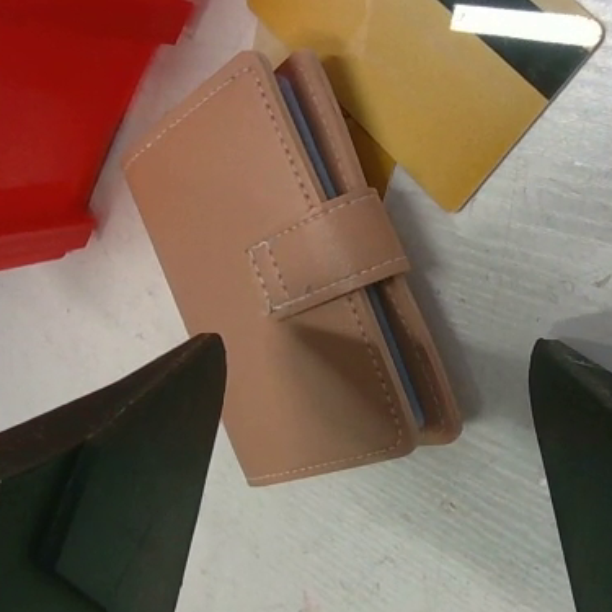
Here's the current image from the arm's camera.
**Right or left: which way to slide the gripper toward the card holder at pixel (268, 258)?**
left

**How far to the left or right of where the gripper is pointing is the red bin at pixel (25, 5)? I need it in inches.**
left 3.3

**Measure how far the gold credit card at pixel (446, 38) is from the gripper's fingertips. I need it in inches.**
2.9

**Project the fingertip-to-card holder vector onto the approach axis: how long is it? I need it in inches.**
1.0

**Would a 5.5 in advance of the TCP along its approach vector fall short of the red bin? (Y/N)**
N

